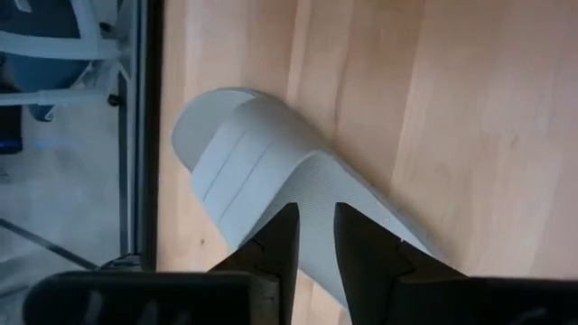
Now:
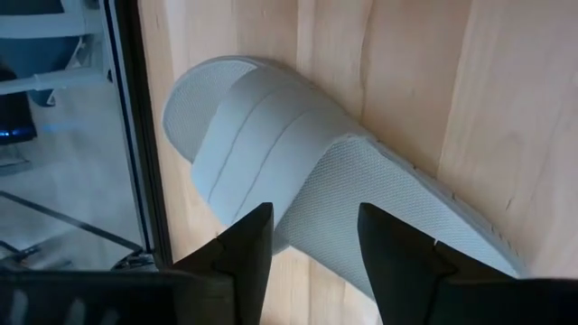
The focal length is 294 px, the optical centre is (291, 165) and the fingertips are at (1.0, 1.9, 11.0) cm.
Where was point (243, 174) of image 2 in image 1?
[234, 180]
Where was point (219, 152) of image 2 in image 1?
[218, 160]
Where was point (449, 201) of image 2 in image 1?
[397, 213]
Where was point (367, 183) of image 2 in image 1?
[331, 195]
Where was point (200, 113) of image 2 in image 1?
[203, 130]
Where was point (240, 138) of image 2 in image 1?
[235, 152]
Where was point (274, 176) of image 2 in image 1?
[256, 184]
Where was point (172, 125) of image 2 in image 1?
[178, 139]
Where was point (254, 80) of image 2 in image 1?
[251, 107]
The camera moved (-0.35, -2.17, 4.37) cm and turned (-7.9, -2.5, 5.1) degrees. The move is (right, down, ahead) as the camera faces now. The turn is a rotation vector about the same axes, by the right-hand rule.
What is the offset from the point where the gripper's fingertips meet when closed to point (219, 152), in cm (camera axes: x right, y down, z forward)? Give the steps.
Match in image 1: (218, 160)
Lens distortion: small
With the camera's turn undone = (218, 160) rotated by (7.9, 2.5, -5.1) degrees = (229, 125)
Shift in y = 125 − 152 = -27 px
Pixels from centre = 125 − 165 = -40 px
Depth = (focal length × move down − pixels from centre × move ahead) ÷ shift = (294 × (-2.17) − (-40) × 4.37) ÷ (-27) = (-637.98 − (-174.8)) ÷ (-27) = -463.18 ÷ (-27) = 17.2 cm
Right of the camera = (x − centre x) × depth ÷ focal length = (219 − 291) × 17.2 ÷ 294 = -4.2 cm
Down from the camera = (y − centre y) × depth ÷ focal length = (152 − 165) × 17.2 ÷ 294 = -0.8 cm
From the fingertips = (right, down, depth) − fingertips = (-4.2, -0.8, 17.2) − (1.0, 1.9, 11.0) = (-5.2, -2.7, 6.2) cm
Is that point where the fingertips would close? no
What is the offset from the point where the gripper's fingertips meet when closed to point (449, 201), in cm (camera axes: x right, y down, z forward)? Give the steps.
Match in image 1: (397, 213)
Lens distortion: small
With the camera's turn undone = (397, 213) rotated by (7.9, 2.5, -5.1) degrees = (413, 162)
Shift in y = 162 − 201 = -39 px
Pixels from centre = 162 − 165 = -3 px
Depth = (focal length × move down − pixels from centre × move ahead) ÷ shift = (294 × (-2.17) − (-3) × 4.37) ÷ (-39) = (-637.98 − (-13.11)) ÷ (-39) = -624.87 ÷ (-39) = 16.0 cm
Right of the camera = (x − centre x) × depth ÷ focal length = (449 − 291) × 16.0 ÷ 294 = 8.6 cm
Down from the camera = (y − centre y) × depth ÷ focal length = (201 − 165) × 16.0 ÷ 294 = 2.0 cm
From the fingertips = (right, down, depth) − fingertips = (8.6, 2.0, 16.0) − (1.0, 1.9, 11.0) = (7.6, 0.1, 5.0) cm
Is that point where the fingertips would close? no
